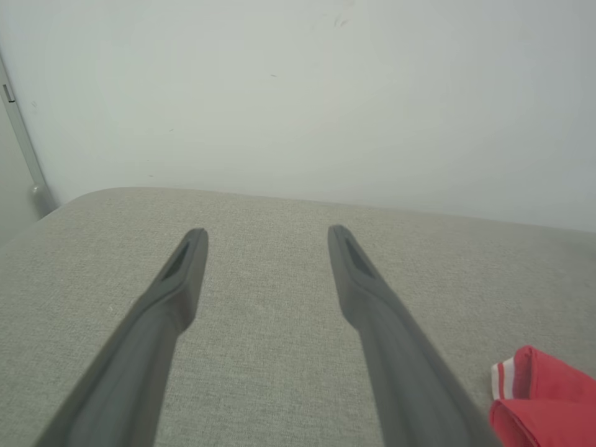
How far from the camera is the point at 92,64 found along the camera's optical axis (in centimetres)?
56.0

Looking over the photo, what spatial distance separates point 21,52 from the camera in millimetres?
554

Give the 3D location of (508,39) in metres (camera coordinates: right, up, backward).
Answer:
(0.355, 0.310, -0.504)

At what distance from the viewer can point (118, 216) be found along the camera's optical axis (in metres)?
0.400

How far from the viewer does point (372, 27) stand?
1.660 feet

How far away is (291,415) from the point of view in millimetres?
206

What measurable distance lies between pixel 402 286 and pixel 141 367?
0.295m

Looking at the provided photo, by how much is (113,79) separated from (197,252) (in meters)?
0.662

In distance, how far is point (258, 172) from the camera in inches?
26.01

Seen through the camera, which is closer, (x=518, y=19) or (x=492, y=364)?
(x=492, y=364)

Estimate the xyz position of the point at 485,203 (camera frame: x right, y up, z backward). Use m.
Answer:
(0.400, 0.042, -0.665)

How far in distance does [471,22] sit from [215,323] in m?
0.600

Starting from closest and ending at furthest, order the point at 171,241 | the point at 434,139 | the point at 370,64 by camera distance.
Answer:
the point at 171,241, the point at 370,64, the point at 434,139

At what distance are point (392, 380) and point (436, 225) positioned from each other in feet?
1.387

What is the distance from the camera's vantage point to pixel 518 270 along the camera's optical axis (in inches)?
14.10

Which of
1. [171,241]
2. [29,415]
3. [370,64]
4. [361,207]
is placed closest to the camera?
[29,415]

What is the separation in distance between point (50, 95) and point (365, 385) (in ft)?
2.593

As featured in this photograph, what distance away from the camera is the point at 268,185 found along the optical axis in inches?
26.59

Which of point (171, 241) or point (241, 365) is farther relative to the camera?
point (171, 241)

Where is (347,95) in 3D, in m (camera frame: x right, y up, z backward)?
(0.091, 0.240, -0.564)

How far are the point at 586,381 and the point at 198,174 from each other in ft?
2.184

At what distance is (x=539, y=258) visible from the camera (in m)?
0.387
